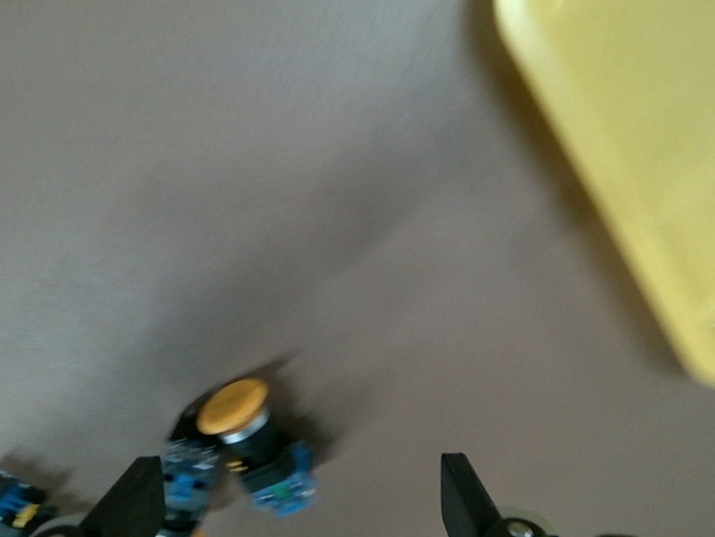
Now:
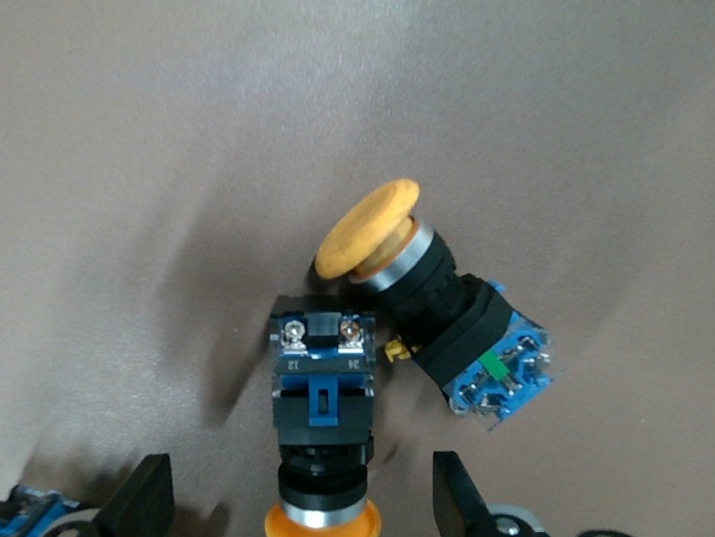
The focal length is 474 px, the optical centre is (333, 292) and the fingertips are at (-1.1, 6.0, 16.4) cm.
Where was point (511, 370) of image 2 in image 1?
[287, 496]
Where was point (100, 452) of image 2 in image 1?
[50, 462]
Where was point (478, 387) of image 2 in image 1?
[268, 498]
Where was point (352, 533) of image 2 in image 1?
out of view
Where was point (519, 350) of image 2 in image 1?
[294, 488]
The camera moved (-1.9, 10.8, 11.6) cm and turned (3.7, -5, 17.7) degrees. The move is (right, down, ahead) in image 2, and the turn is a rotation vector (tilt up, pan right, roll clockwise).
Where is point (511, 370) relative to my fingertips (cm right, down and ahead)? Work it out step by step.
Match in image 1: (287, 496)
Lens distortion: small
With the camera's turn undone = (287, 496) rotated by (-3.7, 5, -17.7) degrees = (398, 531)
Parallax in y = 531 - 370 = 161 px
Pixels from centre = 531 - 292 = 239 px
Depth = (focal length * move down - pixels from centre * move ahead) / parallax = (474 * 10.8 - 239 * 11.6) / 161 = (5119.2 - 2772.4) / 161 = 2346.8 / 161 = 14.6 cm
Right of the camera = (x - centre x) * depth / focal length = (511 - 333) * 14.6 / 474 = 5.5 cm
Down from the camera = (y - centre y) * depth / focal length = (370 - 292) * 14.6 / 474 = 2.4 cm
Offset = (right, down, depth) - fingertips = (5.5, 2.4, 14.6) - (-1.1, 6.0, 16.4) = (6.6, -3.6, -1.8) cm
Between the fingers? no
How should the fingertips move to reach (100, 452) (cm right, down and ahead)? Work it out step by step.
Match in image 1: (50, 462)
Lens distortion: small
With the camera's turn undone = (50, 462) rotated by (-3.7, 5, -17.7) degrees = (163, 561)
Parallax in y = 561 - 452 = 109 px
Pixels from centre = 561 - 292 = 269 px
Depth = (focal length * move down - pixels from centre * move ahead) / parallax = (474 * 10.8 - 269 * 11.6) / 109 = (5119.2 - 3120.4) / 109 = 1998.8 / 109 = 18.3 cm
Right of the camera = (x - centre x) * depth / focal length = (100 - 333) * 18.3 / 474 = -9.0 cm
Down from the camera = (y - centre y) * depth / focal length = (452 - 292) * 18.3 / 474 = 6.2 cm
Offset = (right, down, depth) - fingertips = (-9.0, 6.2, 18.3) - (-1.1, 6.0, 16.4) = (-7.9, 0.2, 1.9) cm
Between the fingers? no
